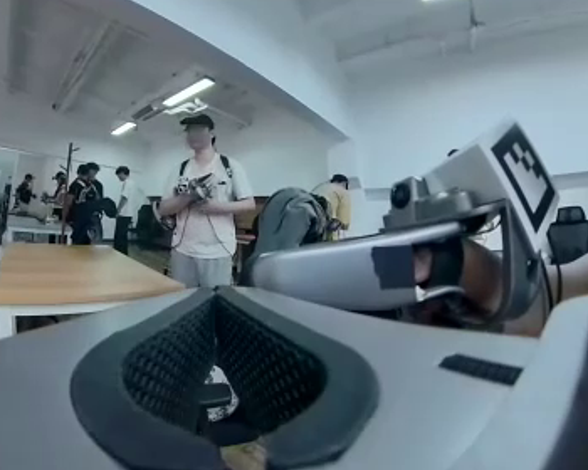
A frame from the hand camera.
Query: Is it more than 3 m from the camera to the spot at 247,46?
Result: no
Query: What's nearer the camera in this picture, the spot at 252,121 or the spot at 256,22?
Result: The spot at 256,22 is the nearer one.
Query: Judging from the image, how far is the spot at 256,22 from the spot at 236,22? Give it in m.
Result: I get 0.33 m.
